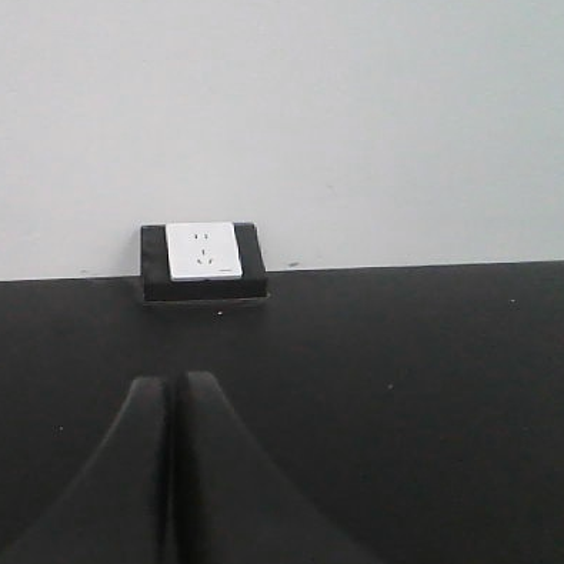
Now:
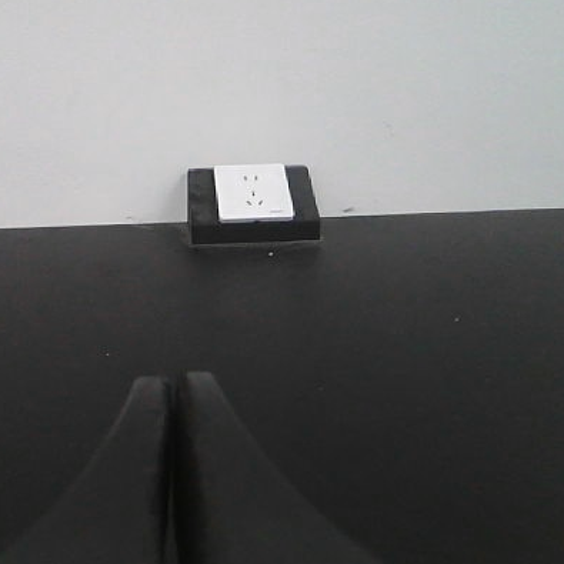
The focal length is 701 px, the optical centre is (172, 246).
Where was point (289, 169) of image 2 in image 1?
[237, 226]
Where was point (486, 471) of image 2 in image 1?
[412, 547]
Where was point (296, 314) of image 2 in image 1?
[242, 379]
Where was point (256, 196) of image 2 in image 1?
[206, 254]
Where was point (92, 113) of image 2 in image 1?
[47, 172]
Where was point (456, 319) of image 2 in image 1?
[390, 383]
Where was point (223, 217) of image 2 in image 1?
[175, 275]
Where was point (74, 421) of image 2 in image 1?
[29, 501]
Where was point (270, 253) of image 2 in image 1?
[219, 311]
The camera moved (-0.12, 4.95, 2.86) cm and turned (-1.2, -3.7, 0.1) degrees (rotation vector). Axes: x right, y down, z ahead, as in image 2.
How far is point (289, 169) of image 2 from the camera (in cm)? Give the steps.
Match in image 1: (237, 226)
Lens distortion: small
With the camera's turn undone = (237, 226) rotated by (1.2, 3.7, -0.1) degrees = (283, 211)
Parallax in y = 211 - 169 = 42 px
Pixels from centre = 211 - 246 = -35 px
Depth = (focal length · move down - pixels from centre · move ahead) / parallax = (701 · 4.95 - (-35) · 2.86) / 42 = (3469.95 - (-100.1)) / 42 = 3570.05 / 42 = 85.0 cm
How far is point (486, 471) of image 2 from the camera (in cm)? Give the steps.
Match in image 1: (412, 547)
Lens distortion: small
With the camera's turn undone = (412, 547) rotated by (1.2, 3.7, -0.1) degrees = (462, 536)
Parallax in y = 536 - 471 = 65 px
Pixels from centre = 536 - 246 = 290 px
Depth = (focal length · move down - pixels from centre · move ahead) / parallax = (701 · 4.95 - 290 · 2.86) / 65 = (3469.95 - 829.4) / 65 = 2640.55 / 65 = 40.6 cm
